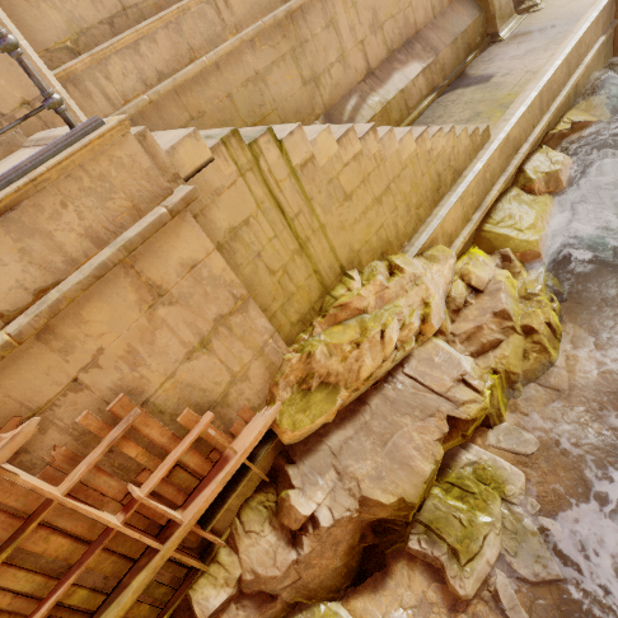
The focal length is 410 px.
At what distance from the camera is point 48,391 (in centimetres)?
312

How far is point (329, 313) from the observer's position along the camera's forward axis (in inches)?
195

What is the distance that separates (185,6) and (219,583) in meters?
7.09

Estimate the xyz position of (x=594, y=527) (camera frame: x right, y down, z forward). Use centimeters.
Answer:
(303, 230, 434)

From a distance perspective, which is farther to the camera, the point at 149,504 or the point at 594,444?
the point at 594,444

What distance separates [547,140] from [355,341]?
6902 millimetres

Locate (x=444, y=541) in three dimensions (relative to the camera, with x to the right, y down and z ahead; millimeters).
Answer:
(1454, 2462, 4453)

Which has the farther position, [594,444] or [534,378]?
[534,378]

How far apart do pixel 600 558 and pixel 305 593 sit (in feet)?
9.96

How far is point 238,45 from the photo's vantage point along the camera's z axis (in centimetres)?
601

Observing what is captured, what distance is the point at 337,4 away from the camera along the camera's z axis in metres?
7.20

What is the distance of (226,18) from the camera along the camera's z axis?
233 inches

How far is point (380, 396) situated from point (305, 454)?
113cm

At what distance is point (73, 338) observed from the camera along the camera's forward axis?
123 inches

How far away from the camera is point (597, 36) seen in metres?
9.10

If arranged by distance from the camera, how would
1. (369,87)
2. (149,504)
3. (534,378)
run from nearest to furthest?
(149,504) < (534,378) < (369,87)

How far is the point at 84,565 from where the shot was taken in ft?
11.5

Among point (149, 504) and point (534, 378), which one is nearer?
point (149, 504)

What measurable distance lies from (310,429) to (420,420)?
4.23 feet

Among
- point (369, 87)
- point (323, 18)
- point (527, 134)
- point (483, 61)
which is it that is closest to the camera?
point (323, 18)

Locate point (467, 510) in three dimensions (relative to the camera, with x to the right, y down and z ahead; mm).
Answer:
(1742, 2193, 4536)

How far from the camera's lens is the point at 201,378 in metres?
4.01

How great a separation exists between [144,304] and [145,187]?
0.95 meters
